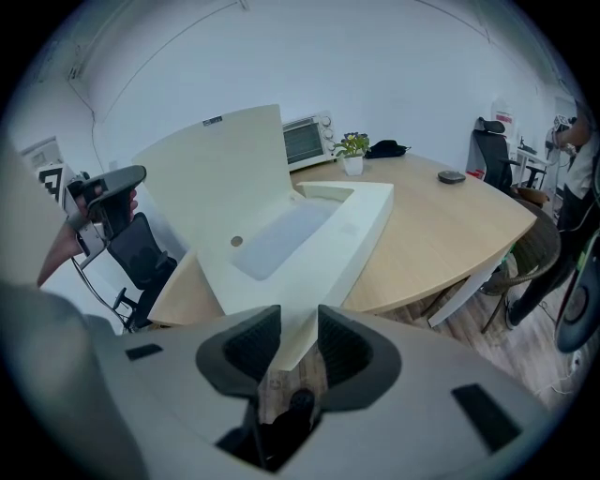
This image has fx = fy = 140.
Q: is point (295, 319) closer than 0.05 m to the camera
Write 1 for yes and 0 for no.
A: 0
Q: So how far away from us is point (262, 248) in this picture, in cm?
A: The camera is 28 cm from point (262, 248).
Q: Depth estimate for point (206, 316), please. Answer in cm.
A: It's about 20 cm away.
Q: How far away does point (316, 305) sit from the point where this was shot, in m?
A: I'd estimate 0.12 m.
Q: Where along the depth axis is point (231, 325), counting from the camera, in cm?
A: Roughly 7 cm from the viewpoint.
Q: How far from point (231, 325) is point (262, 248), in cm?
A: Somewhere around 22 cm.
